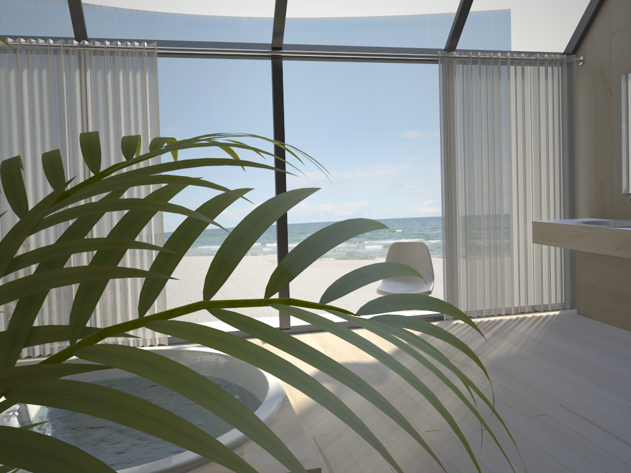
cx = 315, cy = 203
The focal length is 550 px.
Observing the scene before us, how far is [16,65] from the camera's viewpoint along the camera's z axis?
3548 millimetres

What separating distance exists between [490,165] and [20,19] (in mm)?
11543

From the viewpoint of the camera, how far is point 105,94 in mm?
3673

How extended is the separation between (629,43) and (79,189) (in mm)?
4455

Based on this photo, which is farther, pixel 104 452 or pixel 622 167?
pixel 622 167

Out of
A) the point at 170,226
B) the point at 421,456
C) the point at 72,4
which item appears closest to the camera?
the point at 421,456

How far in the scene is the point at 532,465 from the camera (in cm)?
209

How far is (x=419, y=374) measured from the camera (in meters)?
3.14

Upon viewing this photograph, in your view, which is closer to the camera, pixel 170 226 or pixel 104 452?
pixel 104 452

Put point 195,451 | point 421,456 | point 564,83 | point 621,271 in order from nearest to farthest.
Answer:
point 195,451
point 421,456
point 621,271
point 564,83

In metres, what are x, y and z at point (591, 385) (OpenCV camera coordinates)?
(1.46, 0.96, 2.88)

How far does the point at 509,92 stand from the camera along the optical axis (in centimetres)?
429

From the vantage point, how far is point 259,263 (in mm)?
14341

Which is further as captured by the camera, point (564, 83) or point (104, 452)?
point (564, 83)

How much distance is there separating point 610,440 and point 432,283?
63.9 inches

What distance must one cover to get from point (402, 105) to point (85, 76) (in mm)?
11614

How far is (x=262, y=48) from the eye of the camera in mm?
3972

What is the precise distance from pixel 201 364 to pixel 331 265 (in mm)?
11462

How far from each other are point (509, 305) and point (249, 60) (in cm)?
1127

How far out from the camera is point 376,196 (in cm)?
1452

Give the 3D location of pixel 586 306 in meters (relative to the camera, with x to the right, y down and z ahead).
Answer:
(2.14, 0.81, 4.30)

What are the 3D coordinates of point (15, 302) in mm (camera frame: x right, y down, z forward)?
(-1970, 646, 3585)

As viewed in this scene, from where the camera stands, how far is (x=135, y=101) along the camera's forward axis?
3.66m
